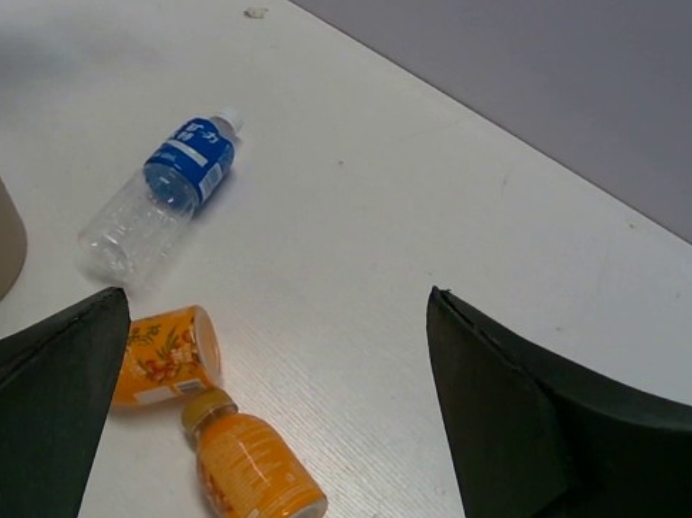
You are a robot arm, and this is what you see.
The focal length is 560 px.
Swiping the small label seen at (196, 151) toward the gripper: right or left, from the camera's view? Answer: Right.
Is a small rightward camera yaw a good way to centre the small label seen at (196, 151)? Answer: No.
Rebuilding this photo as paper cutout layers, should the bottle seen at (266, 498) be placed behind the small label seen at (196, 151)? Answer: No.
